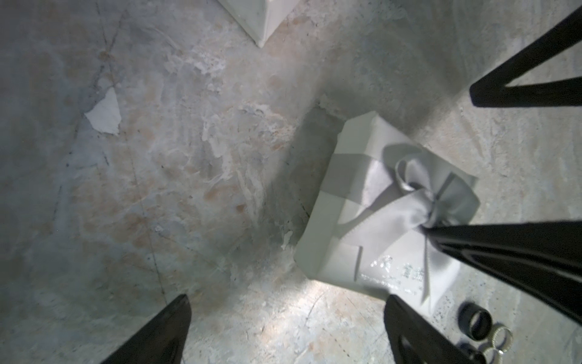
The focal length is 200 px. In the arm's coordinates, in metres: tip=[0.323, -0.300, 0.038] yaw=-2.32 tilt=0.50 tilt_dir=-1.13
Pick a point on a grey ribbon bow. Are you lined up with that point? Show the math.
Grey ribbon bow: at (413, 201)
Spot straight below the gripper: (278, 275)
Error right in the picture ≈ 0.062 m
Error up in the picture ≈ 0.043 m
Picture right, in the arm's axes = (cos(yaw), sin(yaw)) = (cos(-2.32), sin(-2.32)) = (-0.681, -0.732)
Picture up, in the arm's axes = (-sin(yaw), cos(yaw)) = (0.732, -0.681)
Move = error right × picture right + error up × picture up = 0.062 × (-0.681, -0.732) + 0.043 × (0.732, -0.681) = (-0.011, -0.075) m
New position = tip + move = (0.323, -0.300) + (-0.011, -0.075) = (0.312, -0.375) m
Length of the move = √((-0.011)² + (-0.075)²) = 0.076 m
Lined up (within 0.02 m)? 0.076 ≥ 0.02, so no
